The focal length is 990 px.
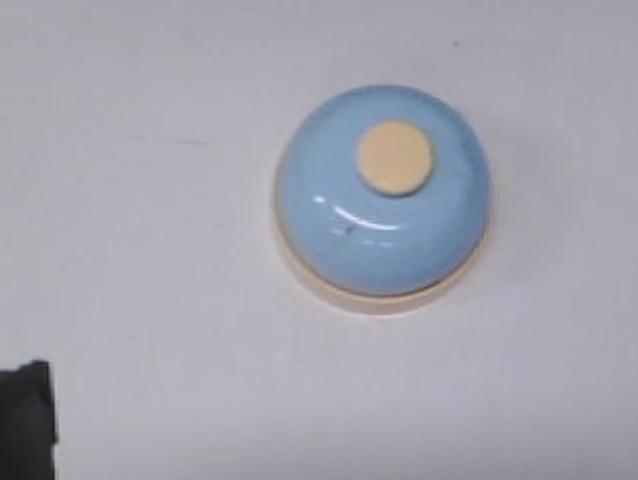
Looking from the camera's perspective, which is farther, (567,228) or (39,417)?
(567,228)

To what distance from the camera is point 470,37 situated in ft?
1.014

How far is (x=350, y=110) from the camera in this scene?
264 millimetres

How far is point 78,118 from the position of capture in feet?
0.978

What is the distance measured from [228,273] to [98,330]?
38mm

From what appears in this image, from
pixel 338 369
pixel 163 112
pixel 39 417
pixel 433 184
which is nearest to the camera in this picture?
pixel 39 417

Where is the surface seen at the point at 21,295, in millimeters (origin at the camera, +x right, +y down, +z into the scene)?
(-81, 15, 282)

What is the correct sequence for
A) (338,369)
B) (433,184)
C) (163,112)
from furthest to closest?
(163,112)
(338,369)
(433,184)

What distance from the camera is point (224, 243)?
28.8 cm

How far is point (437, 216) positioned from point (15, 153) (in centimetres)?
12.5

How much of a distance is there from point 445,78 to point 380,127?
0.059m

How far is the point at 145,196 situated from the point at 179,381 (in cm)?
5.5

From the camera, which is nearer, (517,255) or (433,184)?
(433,184)

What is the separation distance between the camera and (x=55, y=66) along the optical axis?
0.994 feet

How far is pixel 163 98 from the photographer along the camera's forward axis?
0.301 m

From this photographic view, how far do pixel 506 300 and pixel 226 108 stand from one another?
101 mm

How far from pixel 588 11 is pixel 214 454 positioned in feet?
0.584

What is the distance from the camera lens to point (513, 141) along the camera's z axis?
299 millimetres

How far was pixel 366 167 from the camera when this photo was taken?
25.3 centimetres

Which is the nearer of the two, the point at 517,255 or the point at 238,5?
the point at 517,255

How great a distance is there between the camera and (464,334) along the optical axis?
0.281 metres

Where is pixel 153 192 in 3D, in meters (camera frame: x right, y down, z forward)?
(-0.047, -0.014, 0.292)

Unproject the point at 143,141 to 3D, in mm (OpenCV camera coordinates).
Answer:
(-51, -29, 296)
